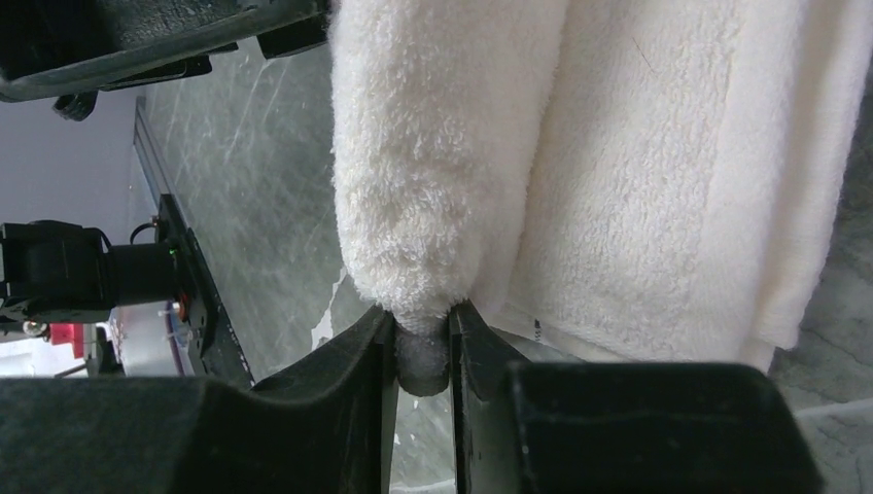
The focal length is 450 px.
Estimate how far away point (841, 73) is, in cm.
9.2
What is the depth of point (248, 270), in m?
0.357
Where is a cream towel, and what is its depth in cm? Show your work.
Position in the image: (683, 138)
Edges: (336, 184), (839, 184)
Size in pixels = 839 - 336 = 503 px
Real size ≈ 11.7 cm
Distance from the camera = focal length · real size / size in pixels = 450 · 11.7 / 503 = 10.5 cm
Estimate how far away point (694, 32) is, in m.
0.110
